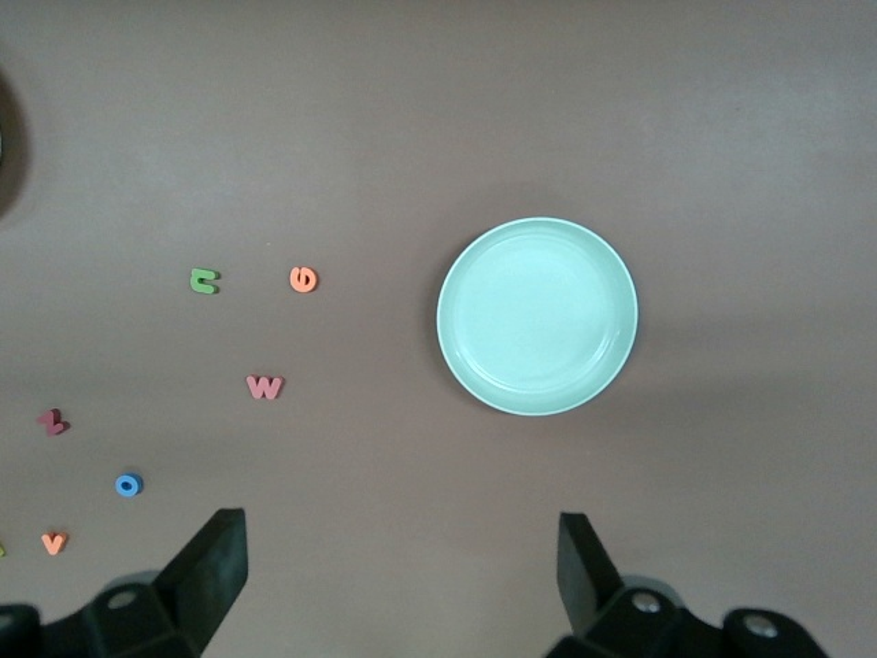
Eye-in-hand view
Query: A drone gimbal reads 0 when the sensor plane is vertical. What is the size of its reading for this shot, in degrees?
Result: 80
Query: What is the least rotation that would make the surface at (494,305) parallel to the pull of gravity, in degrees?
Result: 88
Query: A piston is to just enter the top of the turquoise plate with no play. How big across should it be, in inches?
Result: 7.3
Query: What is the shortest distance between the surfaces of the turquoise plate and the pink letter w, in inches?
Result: 6.7
